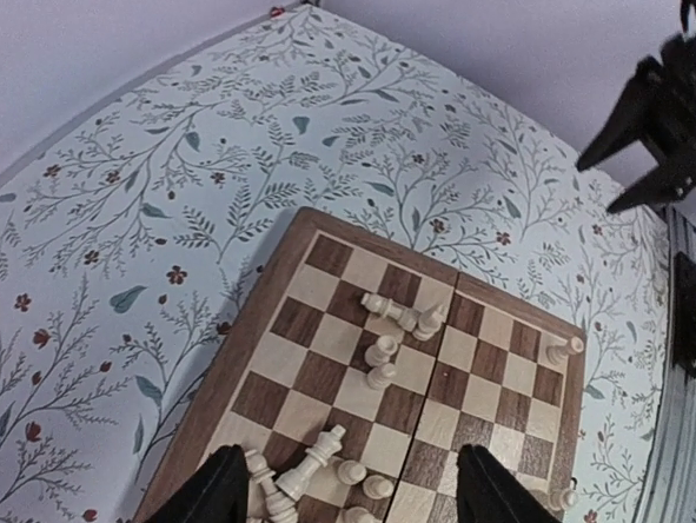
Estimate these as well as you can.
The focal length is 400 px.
[INFO] closer one (the spot at column 409, row 293, the spot at column 97, row 467): spot at column 97, row 467
[INFO] depth of the spot at column 78, row 79 (millimetres): 359
[INFO] distance camera to the spot at column 209, row 53 (millimetres): 463
[INFO] the spot at column 319, row 388–the spot at column 409, row 293 distance (millimetres): 102
